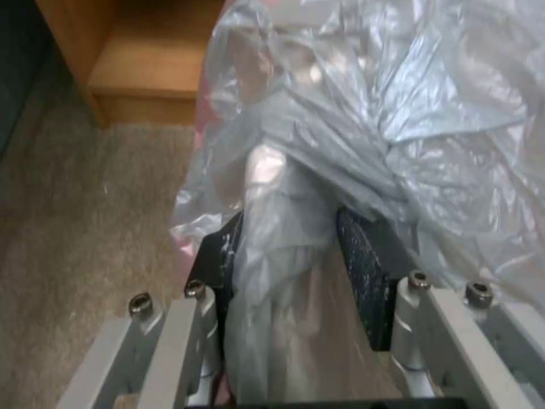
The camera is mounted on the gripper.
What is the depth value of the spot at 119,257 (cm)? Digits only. 37.5
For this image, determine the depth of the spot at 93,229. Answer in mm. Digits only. 384
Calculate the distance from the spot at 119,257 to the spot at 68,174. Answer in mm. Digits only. 139
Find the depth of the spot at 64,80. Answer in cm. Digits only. 47.5
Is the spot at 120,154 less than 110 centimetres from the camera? yep
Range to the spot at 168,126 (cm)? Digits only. 45.8
